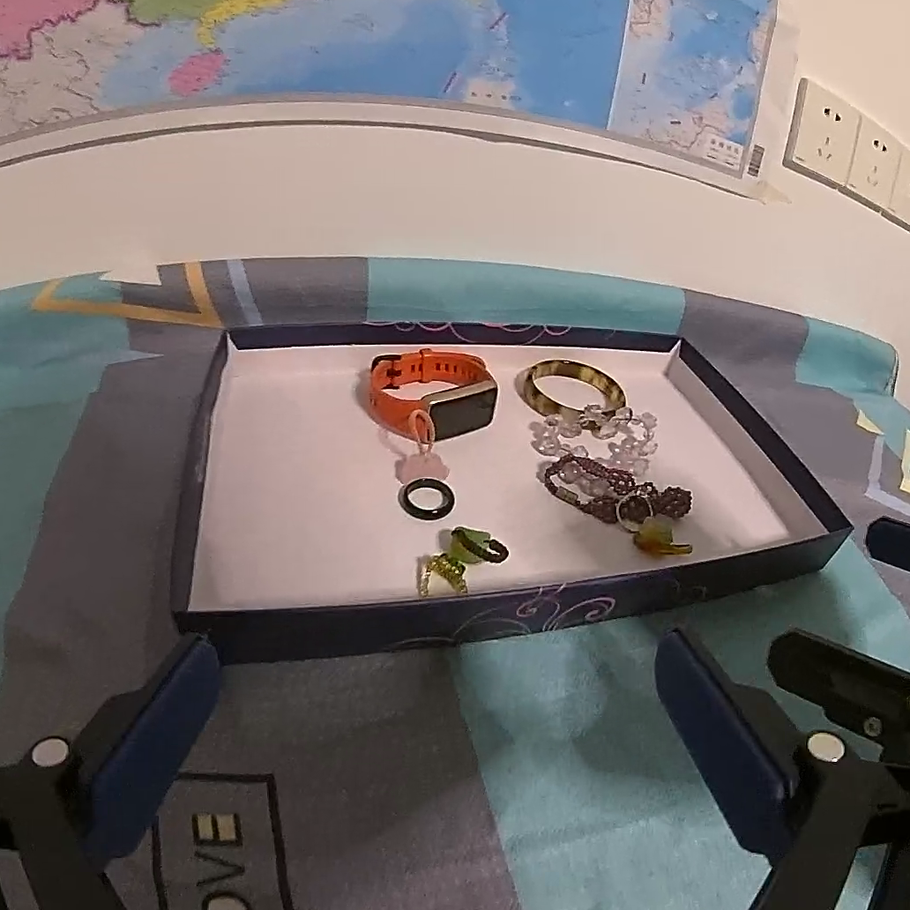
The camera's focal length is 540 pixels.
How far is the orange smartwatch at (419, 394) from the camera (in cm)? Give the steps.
Physical size ~ 6.3 cm
Edges: (368, 390), (496, 400)
Apparent size = sqrt((496 - 368)**2 + (400 - 390)**2) = 128 px
Distance from the camera = focal length * physical size / apparent size = 540 * 6.3 / 128 = 26.6 cm
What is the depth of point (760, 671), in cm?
18.2
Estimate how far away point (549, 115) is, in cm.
29.8
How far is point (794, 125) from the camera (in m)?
0.307
